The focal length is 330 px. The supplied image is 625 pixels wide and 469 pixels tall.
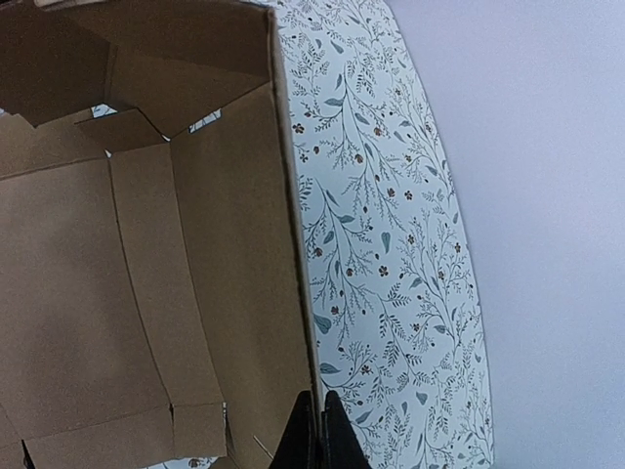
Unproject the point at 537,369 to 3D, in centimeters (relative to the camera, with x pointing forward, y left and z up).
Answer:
(47.4, -40.5, -24.9)

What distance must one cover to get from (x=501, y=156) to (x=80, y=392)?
68.5 cm

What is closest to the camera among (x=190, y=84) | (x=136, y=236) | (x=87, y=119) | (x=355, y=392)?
(x=190, y=84)

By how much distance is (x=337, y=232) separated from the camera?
0.448 m

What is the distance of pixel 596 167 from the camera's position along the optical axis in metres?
0.371

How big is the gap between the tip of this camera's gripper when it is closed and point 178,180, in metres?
0.224

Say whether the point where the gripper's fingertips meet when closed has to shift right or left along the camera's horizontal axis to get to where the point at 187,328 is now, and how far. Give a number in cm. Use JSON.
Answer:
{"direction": "left", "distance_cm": 11.5}

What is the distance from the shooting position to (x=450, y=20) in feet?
1.778

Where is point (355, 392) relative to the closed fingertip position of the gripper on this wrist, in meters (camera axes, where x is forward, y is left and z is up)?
(0.318, -0.055, -0.162)

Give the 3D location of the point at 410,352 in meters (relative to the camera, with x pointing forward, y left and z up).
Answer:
(0.471, -0.147, -0.182)

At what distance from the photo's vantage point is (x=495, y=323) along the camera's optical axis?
0.554 m

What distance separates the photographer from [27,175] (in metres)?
0.213

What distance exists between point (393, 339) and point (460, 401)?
217 millimetres

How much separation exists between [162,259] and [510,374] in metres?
0.620

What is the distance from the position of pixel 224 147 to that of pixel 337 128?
0.352 metres

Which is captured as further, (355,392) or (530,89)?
(530,89)

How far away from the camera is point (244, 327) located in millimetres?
180

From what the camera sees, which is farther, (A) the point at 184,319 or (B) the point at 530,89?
(B) the point at 530,89

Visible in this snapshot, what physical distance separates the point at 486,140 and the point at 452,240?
0.197m

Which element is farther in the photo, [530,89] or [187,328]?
[530,89]

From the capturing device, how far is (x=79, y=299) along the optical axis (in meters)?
0.246

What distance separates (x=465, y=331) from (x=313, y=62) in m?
0.536

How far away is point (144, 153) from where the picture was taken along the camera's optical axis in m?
0.258

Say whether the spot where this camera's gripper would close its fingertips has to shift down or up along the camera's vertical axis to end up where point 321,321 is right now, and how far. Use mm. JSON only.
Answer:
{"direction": "down", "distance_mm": 60}

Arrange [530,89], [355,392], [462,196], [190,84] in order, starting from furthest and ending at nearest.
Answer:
[462,196]
[530,89]
[355,392]
[190,84]

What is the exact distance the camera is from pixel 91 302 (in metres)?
0.250

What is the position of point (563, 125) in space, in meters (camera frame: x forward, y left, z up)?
(0.406, -0.396, 0.169)
